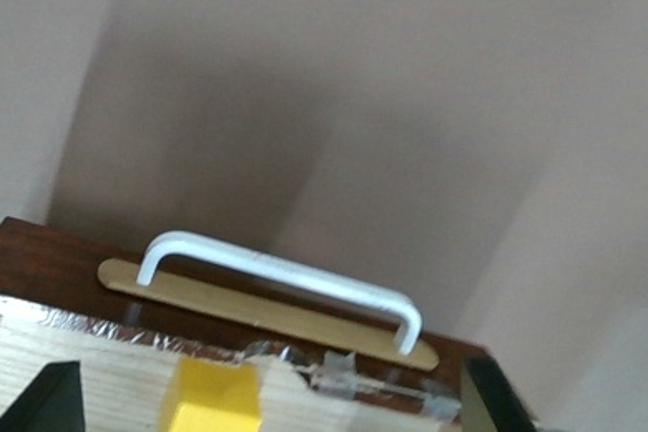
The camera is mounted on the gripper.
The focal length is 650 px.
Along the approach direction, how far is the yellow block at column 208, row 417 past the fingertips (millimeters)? roughly 174 mm
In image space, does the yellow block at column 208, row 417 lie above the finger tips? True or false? false
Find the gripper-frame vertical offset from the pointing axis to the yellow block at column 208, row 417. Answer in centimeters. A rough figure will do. down 11 cm
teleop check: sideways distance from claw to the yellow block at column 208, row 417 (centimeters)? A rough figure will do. left 5 cm
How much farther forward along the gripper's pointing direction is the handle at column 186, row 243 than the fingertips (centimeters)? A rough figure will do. roughly 17 cm
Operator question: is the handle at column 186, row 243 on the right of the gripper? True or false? false
